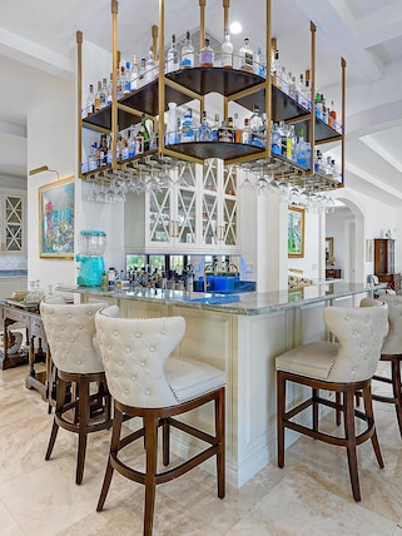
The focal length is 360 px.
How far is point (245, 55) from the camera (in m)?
2.205
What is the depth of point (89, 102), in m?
2.962
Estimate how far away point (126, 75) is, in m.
2.548
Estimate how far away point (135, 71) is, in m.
2.504
